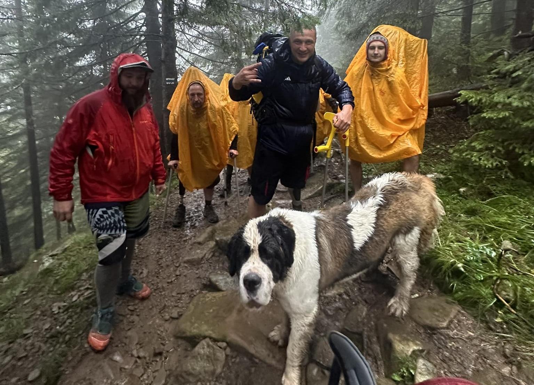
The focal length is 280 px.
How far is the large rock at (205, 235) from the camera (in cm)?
451.2
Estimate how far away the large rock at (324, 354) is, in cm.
242.4
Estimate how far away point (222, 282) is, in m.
3.523
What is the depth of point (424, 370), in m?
2.121
